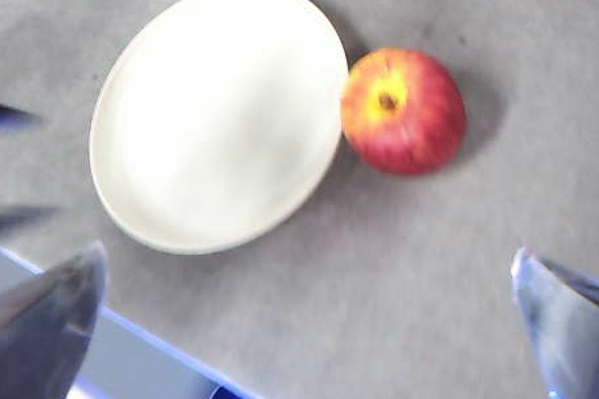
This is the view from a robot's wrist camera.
**Question for the scene: gripper goes 0.5 meters ahead in its facing direction — is the plate at pixel (218, 112) still beyond it?
(A) No
(B) Yes**
A

**Measure the sideways offset of the plate at pixel (218, 112) from the jaws.
(A) left 0.07 meters
(B) right 0.07 meters**
A

